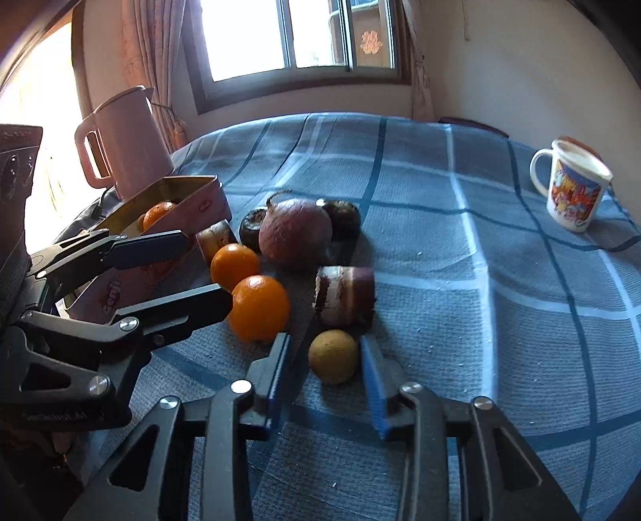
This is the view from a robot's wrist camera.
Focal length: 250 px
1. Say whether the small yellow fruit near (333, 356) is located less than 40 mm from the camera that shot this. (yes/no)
no
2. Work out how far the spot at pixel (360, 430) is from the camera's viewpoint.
Close to 97 mm.
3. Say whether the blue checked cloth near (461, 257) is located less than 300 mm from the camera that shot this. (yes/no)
yes
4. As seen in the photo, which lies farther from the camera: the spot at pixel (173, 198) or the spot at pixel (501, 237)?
Farther: the spot at pixel (173, 198)
